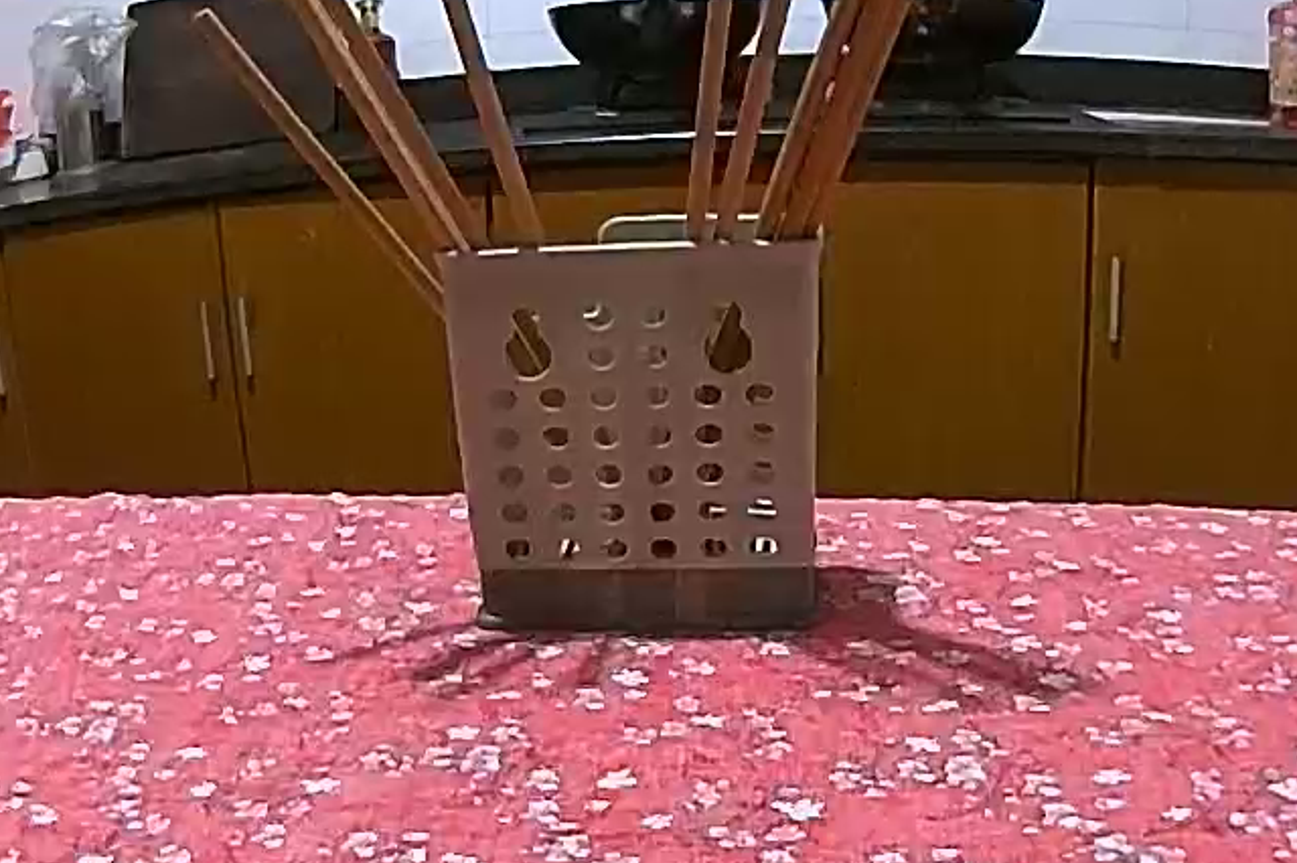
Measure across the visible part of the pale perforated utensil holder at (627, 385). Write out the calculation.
Physical span ≈ 12.9 cm
Edge pixels: (459, 436), (813, 436)
Apparent span = 813 − 459 = 354 px
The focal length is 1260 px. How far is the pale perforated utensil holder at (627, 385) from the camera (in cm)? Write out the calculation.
Distance from the camera = focal length × physical span ÷ apparent span = 1260 × 12.9 ÷ 354 = 45.9 cm
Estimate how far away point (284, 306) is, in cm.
156.2
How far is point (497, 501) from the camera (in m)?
0.45
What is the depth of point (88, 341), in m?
1.57
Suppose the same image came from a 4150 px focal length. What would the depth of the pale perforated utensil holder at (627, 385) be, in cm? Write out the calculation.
Distance from the camera = focal length × physical span ÷ apparent span = 4150 × 12.9 ÷ 354 = 151.2 cm
